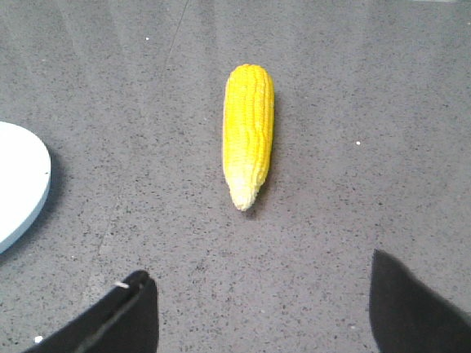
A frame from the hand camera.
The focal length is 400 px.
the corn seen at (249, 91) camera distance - 40cm
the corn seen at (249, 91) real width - 5cm
